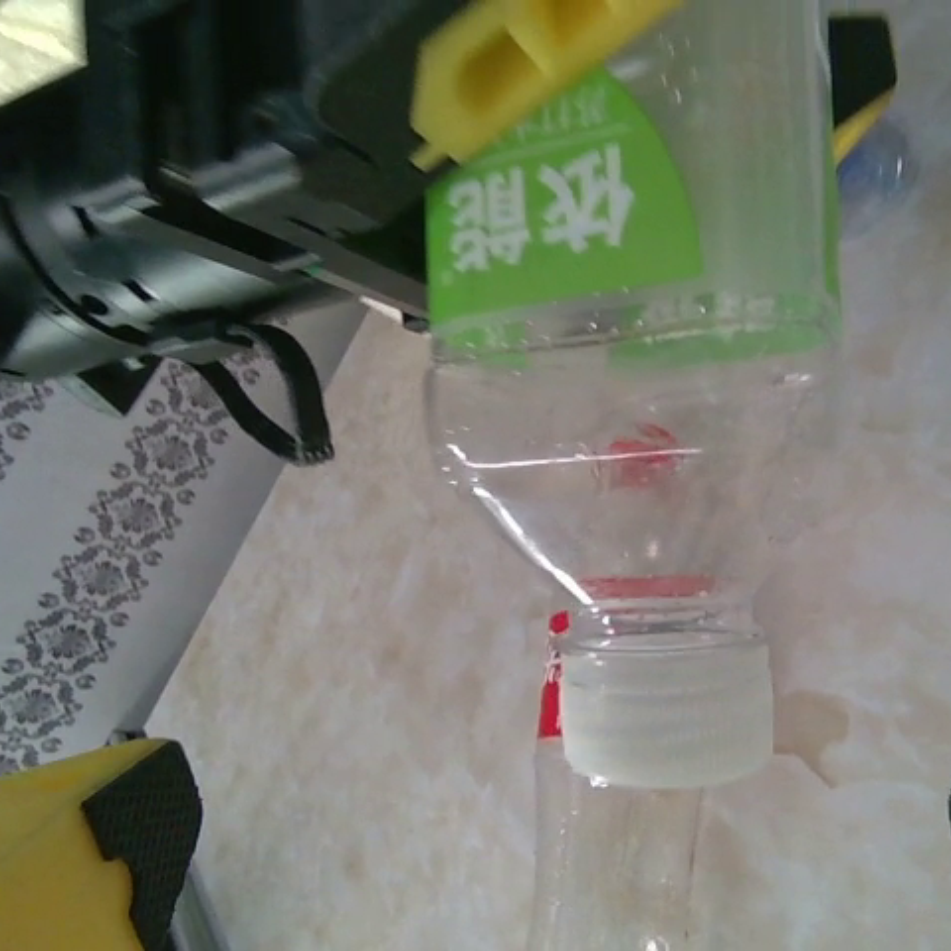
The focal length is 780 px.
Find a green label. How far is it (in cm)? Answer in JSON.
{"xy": [575, 209], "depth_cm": 9.8}
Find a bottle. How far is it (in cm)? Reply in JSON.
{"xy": [633, 258], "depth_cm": 9.7}
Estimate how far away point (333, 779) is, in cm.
44.2
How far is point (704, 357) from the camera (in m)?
0.098
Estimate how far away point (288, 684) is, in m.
0.515
